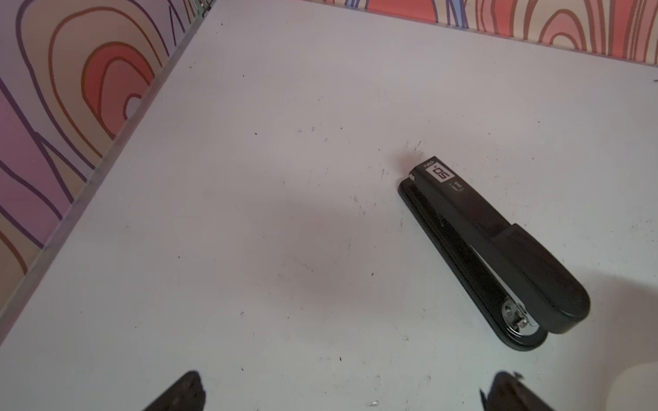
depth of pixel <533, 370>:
202 mm
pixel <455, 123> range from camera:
306 mm
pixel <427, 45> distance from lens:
359 mm
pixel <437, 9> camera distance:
388 mm
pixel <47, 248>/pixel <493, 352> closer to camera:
pixel <493, 352>
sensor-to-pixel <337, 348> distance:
215 mm
